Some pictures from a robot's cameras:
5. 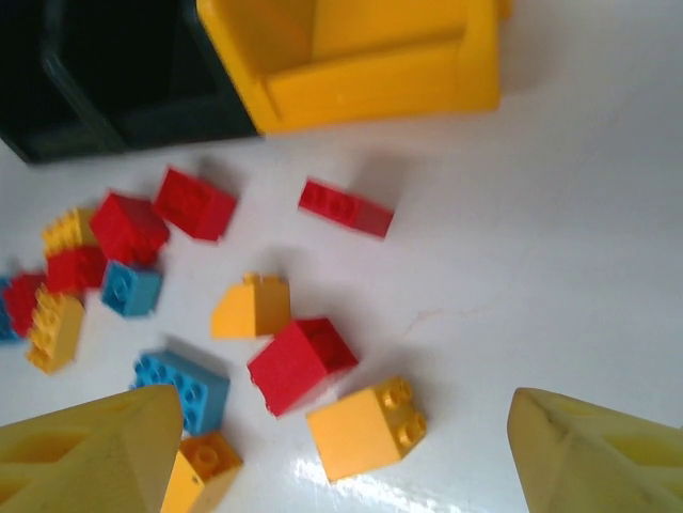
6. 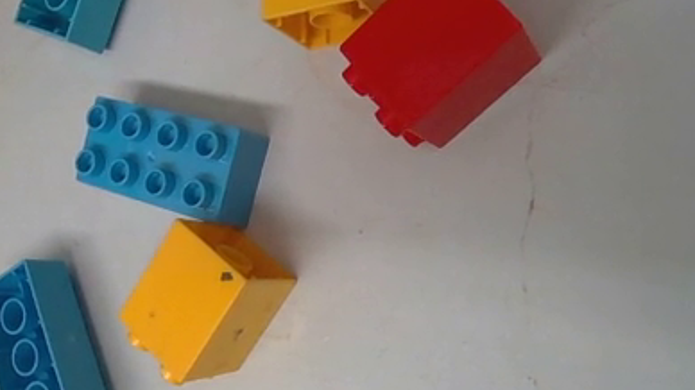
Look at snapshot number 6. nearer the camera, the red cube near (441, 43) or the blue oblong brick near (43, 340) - the red cube
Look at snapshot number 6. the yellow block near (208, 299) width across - 1.6 in
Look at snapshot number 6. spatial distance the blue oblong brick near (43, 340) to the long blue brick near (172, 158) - 3.3 in
